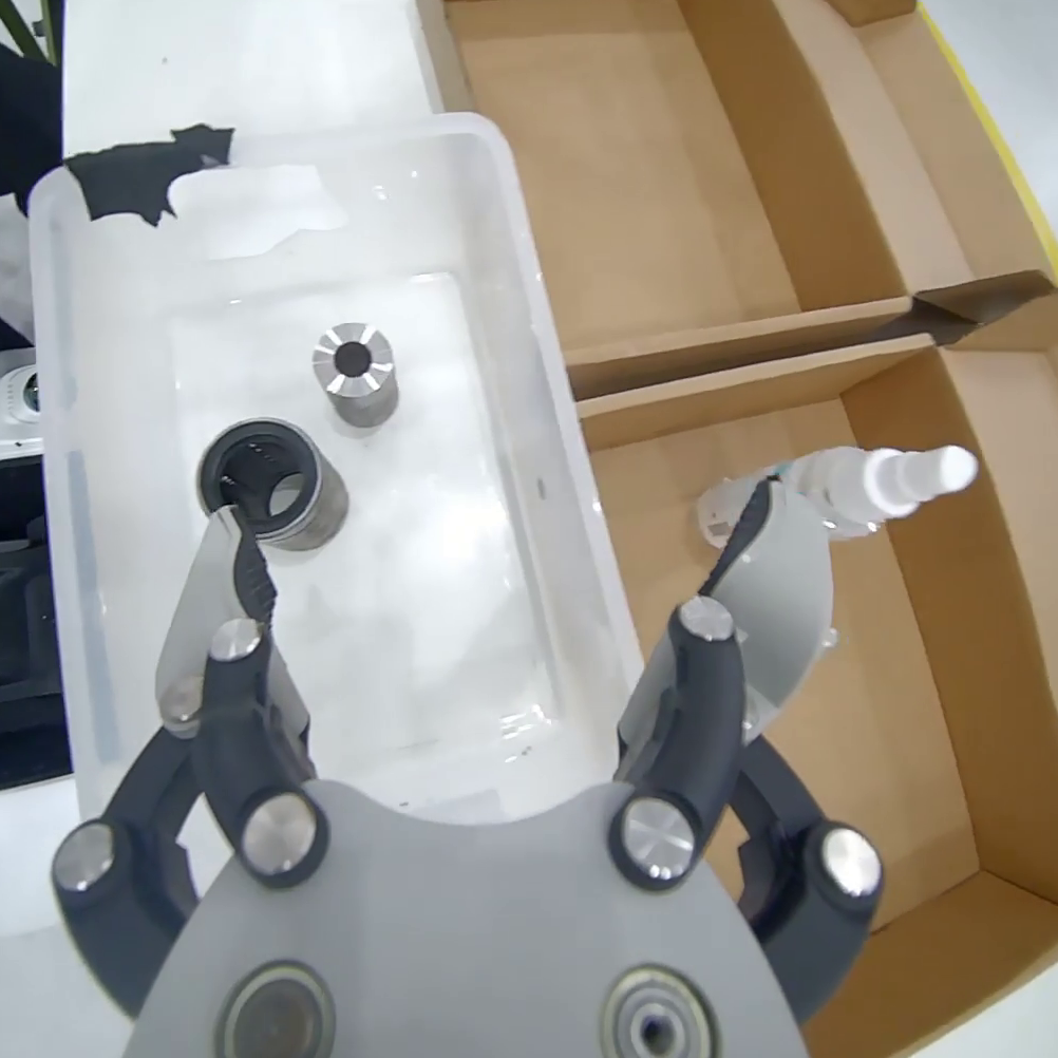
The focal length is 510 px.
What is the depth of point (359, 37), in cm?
33.5
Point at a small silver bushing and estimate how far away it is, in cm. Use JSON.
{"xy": [352, 359], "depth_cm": 24.0}
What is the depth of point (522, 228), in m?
0.210
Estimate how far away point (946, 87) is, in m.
0.382
